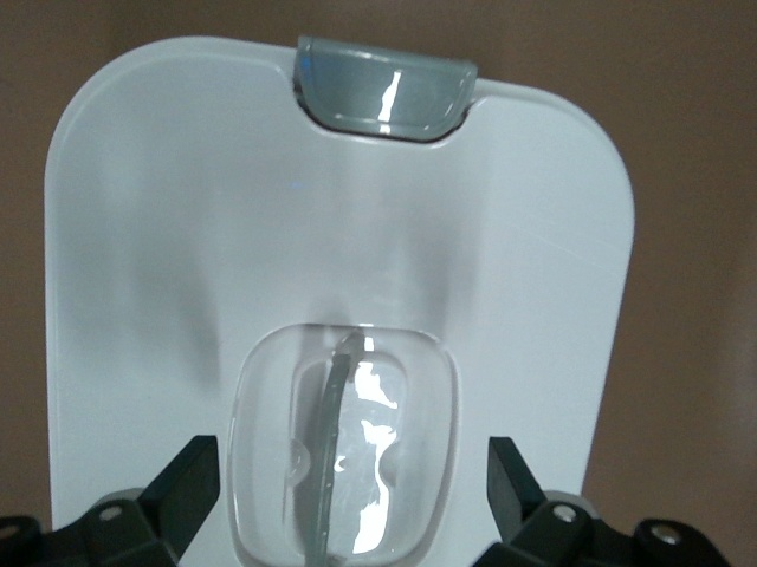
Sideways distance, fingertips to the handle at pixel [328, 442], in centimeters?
1.5 cm to the left.
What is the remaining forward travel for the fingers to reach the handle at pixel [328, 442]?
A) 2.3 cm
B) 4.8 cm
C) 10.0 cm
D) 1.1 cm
B
